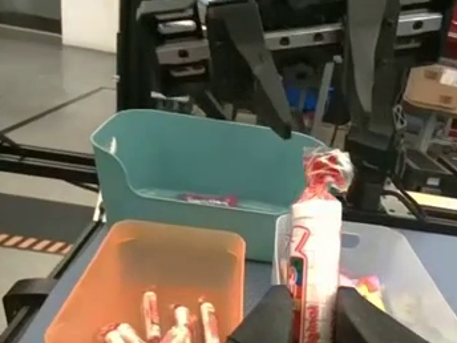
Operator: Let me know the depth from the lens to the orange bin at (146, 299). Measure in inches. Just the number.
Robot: 15.9
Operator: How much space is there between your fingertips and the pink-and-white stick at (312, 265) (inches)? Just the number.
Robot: 0.5
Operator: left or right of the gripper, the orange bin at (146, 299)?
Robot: left
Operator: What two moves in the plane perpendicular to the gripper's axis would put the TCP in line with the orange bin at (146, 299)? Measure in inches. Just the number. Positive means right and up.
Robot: -5.2, -5.9
